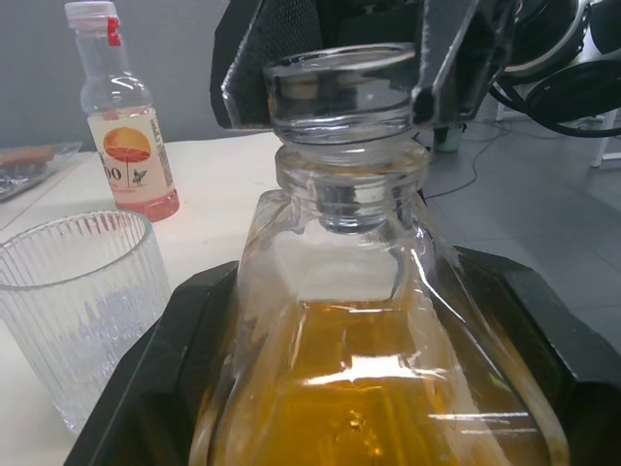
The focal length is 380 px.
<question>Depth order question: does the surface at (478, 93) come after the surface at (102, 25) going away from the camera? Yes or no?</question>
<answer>no</answer>
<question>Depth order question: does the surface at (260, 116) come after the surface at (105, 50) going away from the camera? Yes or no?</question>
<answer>no</answer>
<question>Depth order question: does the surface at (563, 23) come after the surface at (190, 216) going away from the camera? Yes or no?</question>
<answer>no</answer>
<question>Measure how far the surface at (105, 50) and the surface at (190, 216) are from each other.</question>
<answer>I'd say 6.5 inches.</answer>
